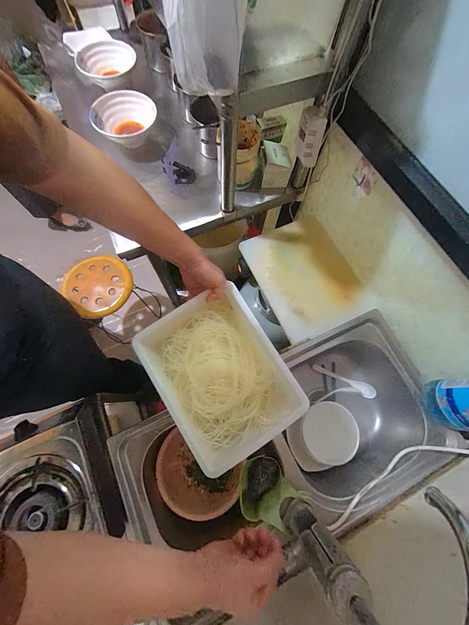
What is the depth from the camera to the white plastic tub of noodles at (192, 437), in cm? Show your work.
Opposite edges: (175, 310), (262, 446)
True size across the line of sight ≈ 33.9 cm
Size in the image = sqrt((262 - 175)^2 + (446 - 310)^2) = 161 px
Focal length ≈ 250 px
Depth = focal length * true size / size in the image = 250 * 33.9 / 161 = 52.6 cm
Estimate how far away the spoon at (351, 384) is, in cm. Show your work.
Opposite edges: (312, 368), (376, 393)
True size across the line of sight ≈ 21.3 cm
Size in the image = sqrt((376 - 312)^2 + (393 - 368)^2) = 69 px
Depth = focal length * true size / size in the image = 250 * 21.3 / 69 = 77.2 cm
